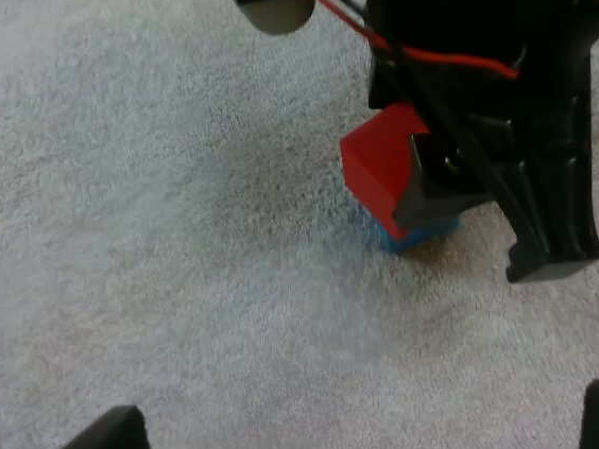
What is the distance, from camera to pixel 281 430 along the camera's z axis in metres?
0.31

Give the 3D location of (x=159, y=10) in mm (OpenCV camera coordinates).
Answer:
(-86, -132, 406)

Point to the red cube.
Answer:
[378, 162]

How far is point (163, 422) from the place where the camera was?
0.32 metres

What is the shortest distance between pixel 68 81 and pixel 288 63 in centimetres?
13.6

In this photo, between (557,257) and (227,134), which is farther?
(227,134)

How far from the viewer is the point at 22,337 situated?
35.4 cm

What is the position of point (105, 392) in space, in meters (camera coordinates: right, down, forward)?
(-0.098, 0.085, 0.335)

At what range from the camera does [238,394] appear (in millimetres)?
321

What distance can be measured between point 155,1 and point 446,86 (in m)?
0.28

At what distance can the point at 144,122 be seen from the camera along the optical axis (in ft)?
1.25

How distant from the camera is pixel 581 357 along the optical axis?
0.29 m

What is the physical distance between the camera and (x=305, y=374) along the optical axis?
0.32m

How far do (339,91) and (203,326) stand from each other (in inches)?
5.87

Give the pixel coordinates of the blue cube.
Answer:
(418,234)

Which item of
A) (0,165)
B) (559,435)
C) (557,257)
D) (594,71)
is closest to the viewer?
(557,257)

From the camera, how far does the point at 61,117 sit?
394 millimetres

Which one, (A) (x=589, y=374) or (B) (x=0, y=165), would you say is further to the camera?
(B) (x=0, y=165)

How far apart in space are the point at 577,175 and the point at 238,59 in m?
0.25
